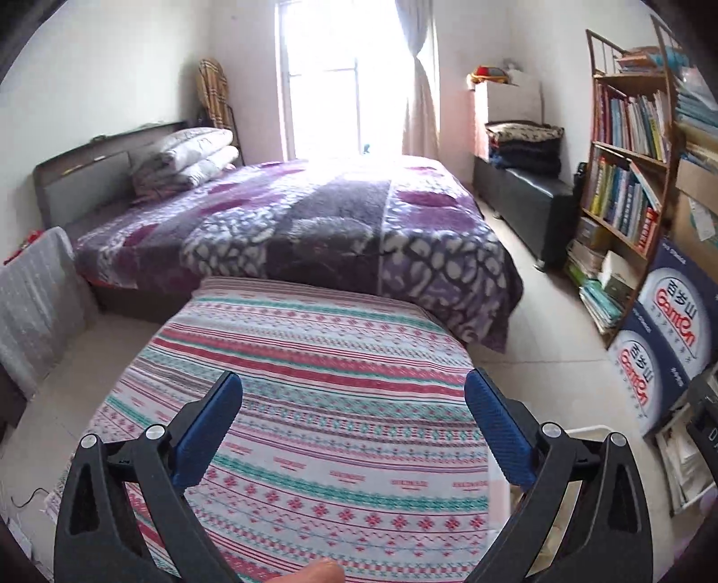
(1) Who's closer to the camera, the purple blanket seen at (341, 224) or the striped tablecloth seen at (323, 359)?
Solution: striped tablecloth
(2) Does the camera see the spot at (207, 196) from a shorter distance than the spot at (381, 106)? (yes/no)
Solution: yes
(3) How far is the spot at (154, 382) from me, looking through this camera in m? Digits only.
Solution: 0.361
